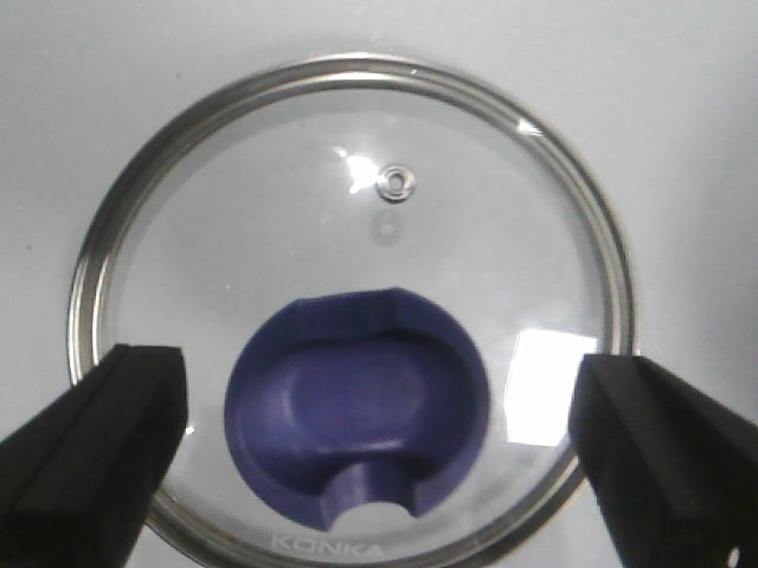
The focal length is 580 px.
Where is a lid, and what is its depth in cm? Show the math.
Position in the image: (355, 237)
Opposite edges: (69, 310), (634, 310)
Size in pixels = 634 − 69 = 565 px
Actual size ≈ 17.9 cm
Depth = focal length × actual size / size in pixels = 580 × 17.9 / 565 = 18.4 cm
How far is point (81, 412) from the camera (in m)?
0.084
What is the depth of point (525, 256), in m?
0.188
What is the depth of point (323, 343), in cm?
13.8
